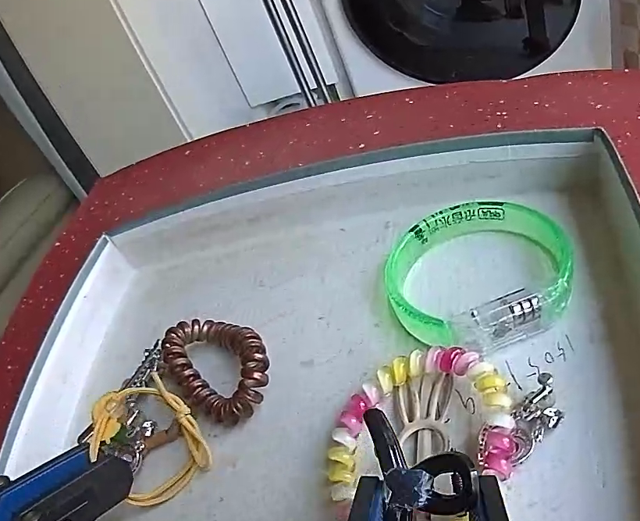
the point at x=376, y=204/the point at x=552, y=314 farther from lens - The point at x=376, y=204
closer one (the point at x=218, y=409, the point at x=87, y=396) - The point at x=218, y=409
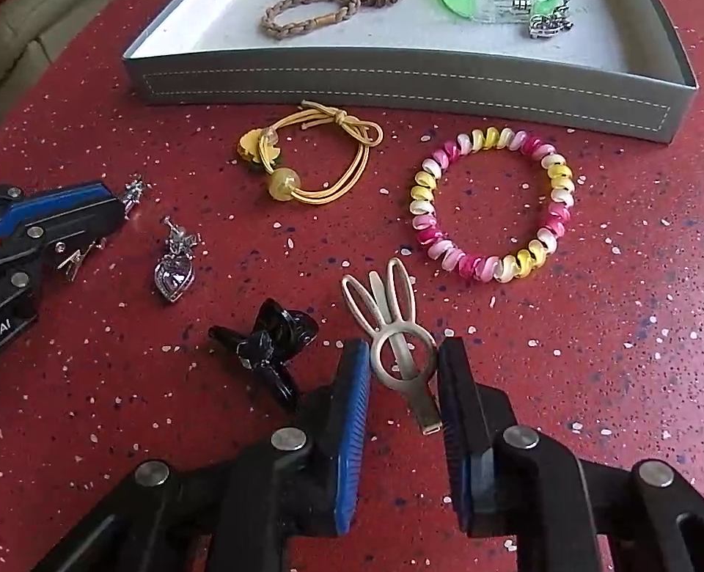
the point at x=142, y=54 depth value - 21.8 centimetres
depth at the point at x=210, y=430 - 15.0 centimetres
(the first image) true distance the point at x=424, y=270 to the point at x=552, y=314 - 6.2 centimetres
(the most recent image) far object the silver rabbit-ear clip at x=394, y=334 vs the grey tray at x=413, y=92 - The grey tray
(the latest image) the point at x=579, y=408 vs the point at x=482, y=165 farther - The point at x=482, y=165
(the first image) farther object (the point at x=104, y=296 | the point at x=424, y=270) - The point at x=104, y=296
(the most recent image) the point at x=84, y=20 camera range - 81.6 centimetres
